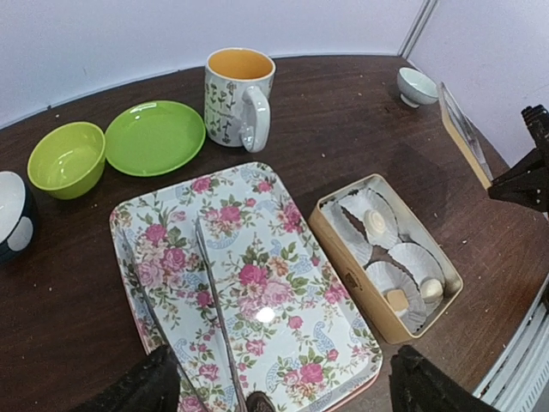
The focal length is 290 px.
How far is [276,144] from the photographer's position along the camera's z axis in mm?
428

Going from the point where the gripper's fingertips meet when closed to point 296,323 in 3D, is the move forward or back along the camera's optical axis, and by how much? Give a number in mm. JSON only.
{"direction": "forward", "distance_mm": 197}

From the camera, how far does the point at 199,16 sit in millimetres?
436

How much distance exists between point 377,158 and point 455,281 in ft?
0.785

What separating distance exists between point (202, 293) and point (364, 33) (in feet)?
2.436

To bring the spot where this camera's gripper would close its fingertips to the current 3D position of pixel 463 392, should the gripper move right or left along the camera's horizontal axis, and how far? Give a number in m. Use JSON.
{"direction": "right", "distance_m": 0.048}

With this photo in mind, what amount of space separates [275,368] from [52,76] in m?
0.579

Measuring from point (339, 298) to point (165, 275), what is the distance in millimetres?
192

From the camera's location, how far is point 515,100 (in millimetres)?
550

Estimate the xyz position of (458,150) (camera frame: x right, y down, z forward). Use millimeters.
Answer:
(385, -138, 543)

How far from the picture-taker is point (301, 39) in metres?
0.588

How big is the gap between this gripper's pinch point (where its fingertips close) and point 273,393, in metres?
0.199

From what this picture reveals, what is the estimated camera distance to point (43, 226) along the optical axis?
0.282 metres

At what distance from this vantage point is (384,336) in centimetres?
30.1

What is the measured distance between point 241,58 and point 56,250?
1.130ft

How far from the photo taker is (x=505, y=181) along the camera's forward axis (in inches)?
10.17

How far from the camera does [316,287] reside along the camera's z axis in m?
0.317

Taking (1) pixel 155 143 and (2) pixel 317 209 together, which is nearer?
(2) pixel 317 209

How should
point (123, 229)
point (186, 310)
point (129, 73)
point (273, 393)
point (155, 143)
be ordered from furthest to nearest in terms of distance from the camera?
point (129, 73) > point (155, 143) > point (123, 229) > point (186, 310) > point (273, 393)

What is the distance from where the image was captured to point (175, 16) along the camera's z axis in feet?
1.353

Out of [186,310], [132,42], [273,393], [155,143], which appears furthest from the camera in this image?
[132,42]

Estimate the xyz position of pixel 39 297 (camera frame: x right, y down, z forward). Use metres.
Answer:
(-0.278, 0.095, 0.240)

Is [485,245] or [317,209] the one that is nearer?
[317,209]

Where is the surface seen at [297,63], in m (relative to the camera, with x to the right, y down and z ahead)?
(0.032, -0.327, 0.574)

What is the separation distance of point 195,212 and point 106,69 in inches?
14.09

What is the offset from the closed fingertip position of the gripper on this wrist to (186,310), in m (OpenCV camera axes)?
(-0.099, 0.046, 0.181)

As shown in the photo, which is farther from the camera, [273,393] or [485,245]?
[485,245]
